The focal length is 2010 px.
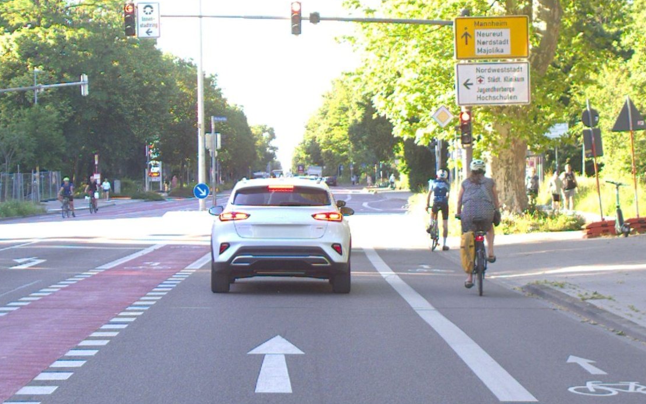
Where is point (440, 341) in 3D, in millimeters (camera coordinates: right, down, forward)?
(1043, 1233, 17882)

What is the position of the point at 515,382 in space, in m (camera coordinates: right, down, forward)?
(1.38, 1.28, 14.45)

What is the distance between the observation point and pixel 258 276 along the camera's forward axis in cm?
2564

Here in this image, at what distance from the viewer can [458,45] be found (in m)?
51.7

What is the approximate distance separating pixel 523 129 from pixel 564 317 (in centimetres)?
3209

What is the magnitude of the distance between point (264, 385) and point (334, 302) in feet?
31.4

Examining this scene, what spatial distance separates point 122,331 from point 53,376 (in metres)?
4.16

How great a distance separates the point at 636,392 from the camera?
13.9 metres

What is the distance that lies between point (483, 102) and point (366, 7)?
431cm

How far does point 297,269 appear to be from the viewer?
999 inches

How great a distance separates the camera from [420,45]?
2045 inches

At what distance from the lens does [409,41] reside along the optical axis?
184 feet

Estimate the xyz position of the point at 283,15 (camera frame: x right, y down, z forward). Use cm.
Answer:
(-97, -460, 4990)

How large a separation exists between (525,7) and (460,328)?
34.6 metres

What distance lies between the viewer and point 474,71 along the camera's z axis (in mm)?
48931

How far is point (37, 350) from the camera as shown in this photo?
1698 centimetres

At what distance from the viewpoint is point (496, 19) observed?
49403 millimetres

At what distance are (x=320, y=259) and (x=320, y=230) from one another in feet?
1.17
